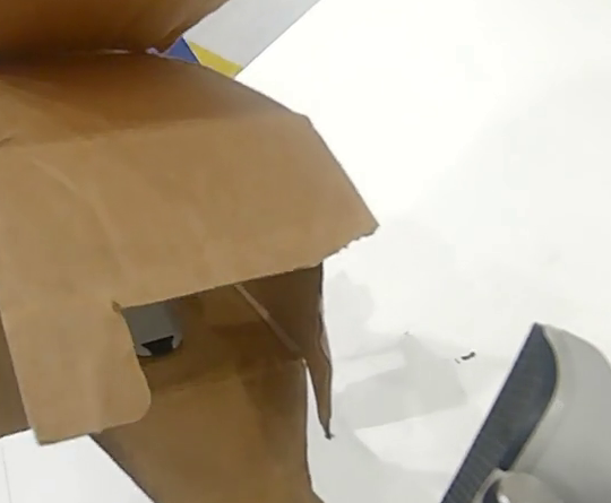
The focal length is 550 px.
I'm trying to tell which is farther from the camera, pixel (15,245) or pixel (240,448). Answer: pixel (240,448)
Which is further off, pixel (566,461) or pixel (312,183)? Answer: pixel (312,183)
Pixel (213,135) is how far from the camera (millimetres)? Just the number. Answer: 130
Does the camera see pixel (216,31) from a shorter distance than pixel (532,289)? (Y/N) Answer: N
